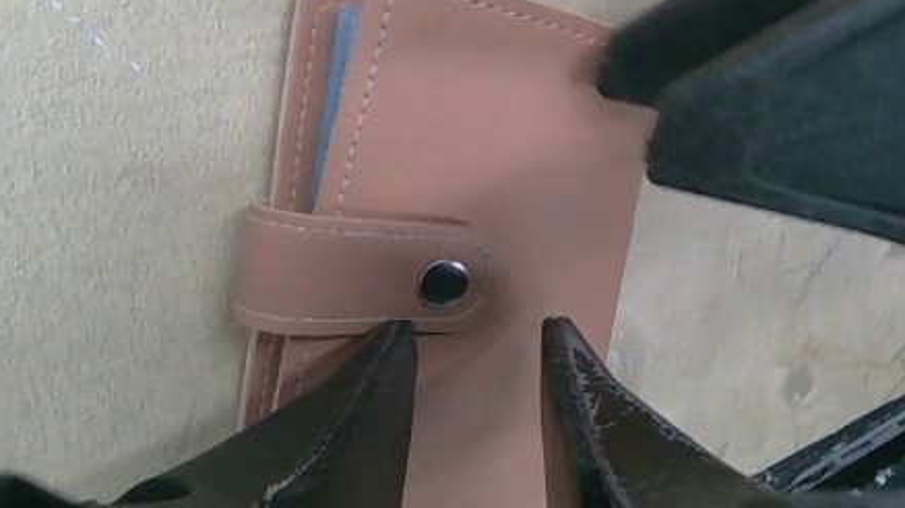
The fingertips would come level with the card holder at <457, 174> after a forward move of 2 centimetres.
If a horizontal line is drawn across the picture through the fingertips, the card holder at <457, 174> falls above it.
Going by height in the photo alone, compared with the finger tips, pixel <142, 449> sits lower.
